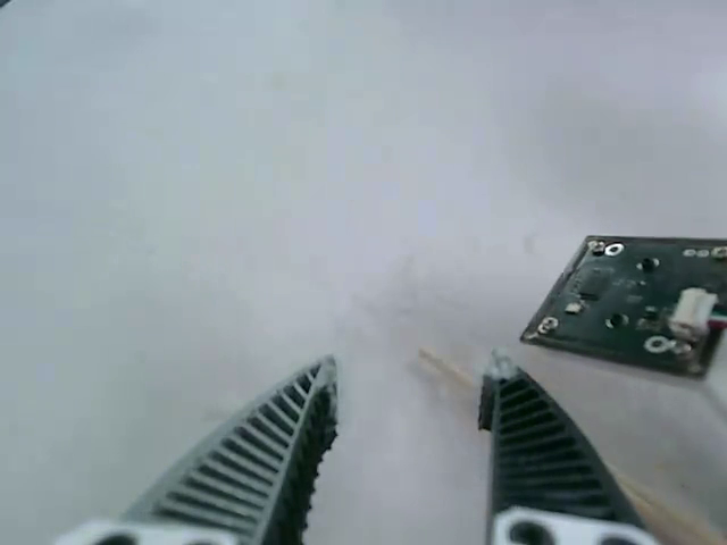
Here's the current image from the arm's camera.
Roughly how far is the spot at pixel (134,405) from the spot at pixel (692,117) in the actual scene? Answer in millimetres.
A straight line from the spot at pixel (134,405) to the spot at pixel (692,117) would be 300 millimetres long.
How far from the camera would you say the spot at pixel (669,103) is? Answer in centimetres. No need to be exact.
From the viewpoint of this photo, the spot at pixel (669,103) is 27 centimetres away.
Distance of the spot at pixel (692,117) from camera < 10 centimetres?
no
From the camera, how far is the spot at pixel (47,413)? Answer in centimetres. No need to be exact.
The spot at pixel (47,413) sits 22 centimetres from the camera.
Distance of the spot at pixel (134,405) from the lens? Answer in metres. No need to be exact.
The camera is separated from the spot at pixel (134,405) by 0.21 metres.
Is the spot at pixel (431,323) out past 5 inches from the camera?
yes
